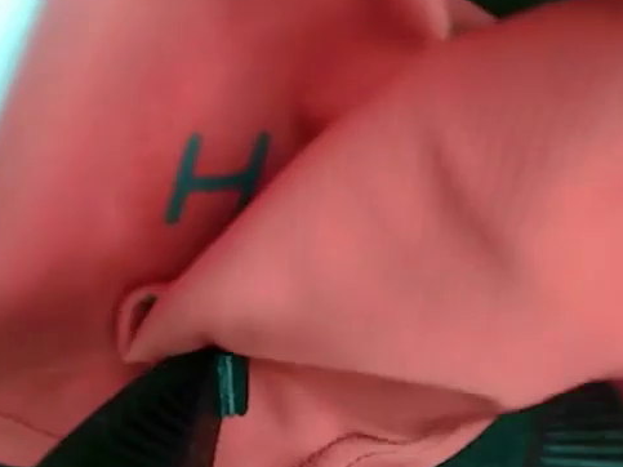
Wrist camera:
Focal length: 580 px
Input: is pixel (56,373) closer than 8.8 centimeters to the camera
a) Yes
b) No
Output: b
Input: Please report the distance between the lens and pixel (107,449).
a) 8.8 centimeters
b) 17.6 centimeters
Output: a
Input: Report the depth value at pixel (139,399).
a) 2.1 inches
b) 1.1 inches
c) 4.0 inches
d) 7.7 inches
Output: c
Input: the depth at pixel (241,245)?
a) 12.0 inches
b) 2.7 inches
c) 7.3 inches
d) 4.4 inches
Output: d
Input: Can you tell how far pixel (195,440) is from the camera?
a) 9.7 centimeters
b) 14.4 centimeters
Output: a
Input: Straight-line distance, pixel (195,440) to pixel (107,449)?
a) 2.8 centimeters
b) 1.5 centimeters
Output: b
